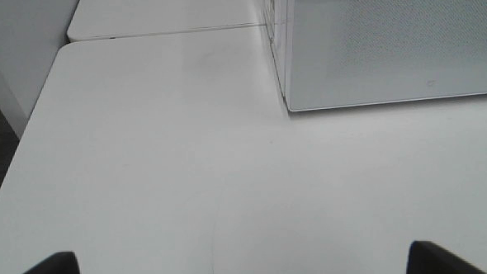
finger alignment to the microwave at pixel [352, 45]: right: 13.3 centimetres / up: 3.5 centimetres
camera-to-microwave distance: 46.3 centimetres
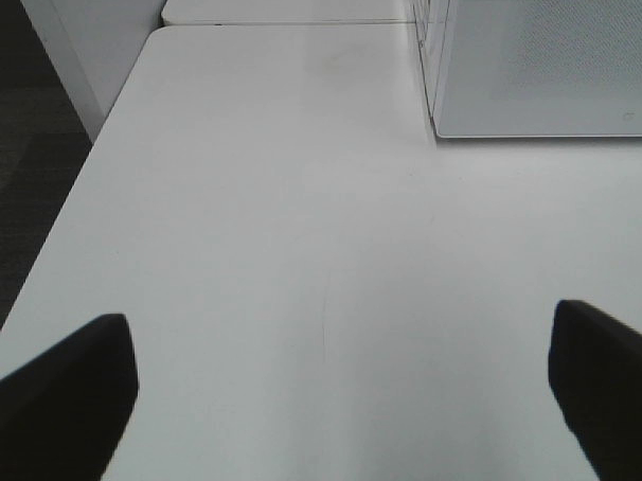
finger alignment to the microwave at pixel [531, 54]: right: 17.2 centimetres / up: 3.2 centimetres
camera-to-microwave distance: 45.2 centimetres
